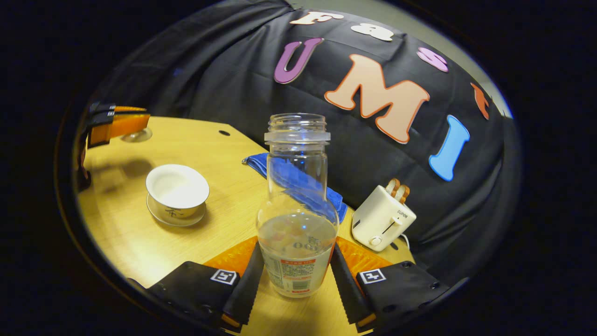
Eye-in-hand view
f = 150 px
Depth of the spot at pixel 182,211 from the viewer in millimeters?
about 137 mm
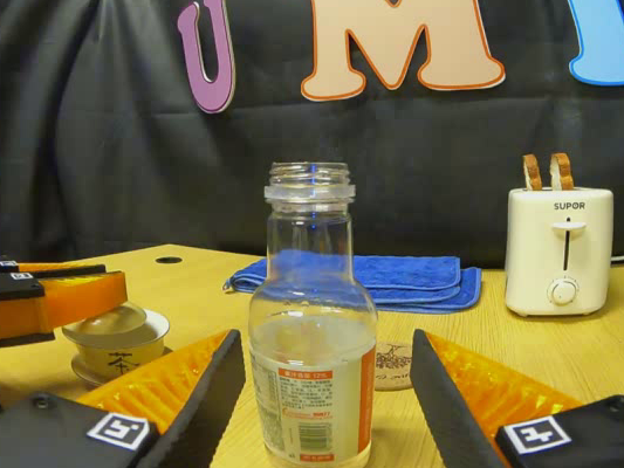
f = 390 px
Depth of the white teacup near 127,353 from the viewer in millimeters?
about 242 mm
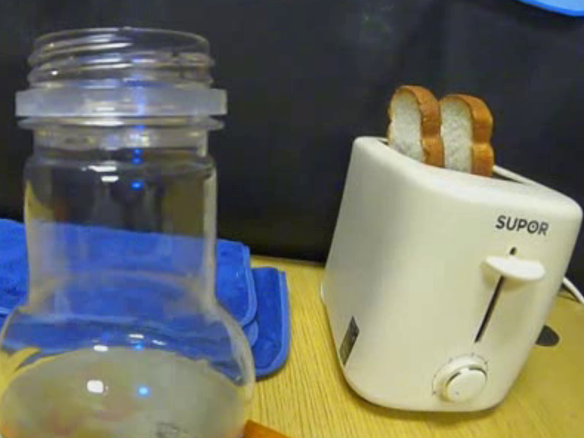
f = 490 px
Depth of the white toaster near 451,283 from the viewer in millimeters?
about 257 mm
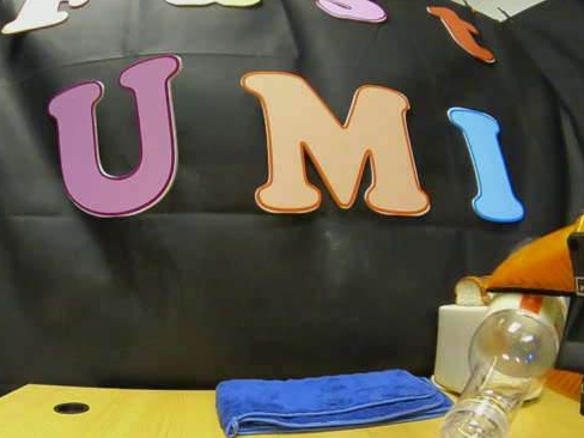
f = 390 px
Depth of the folded blue towel near 326,401 from the viewer in millimeters?
about 499 mm
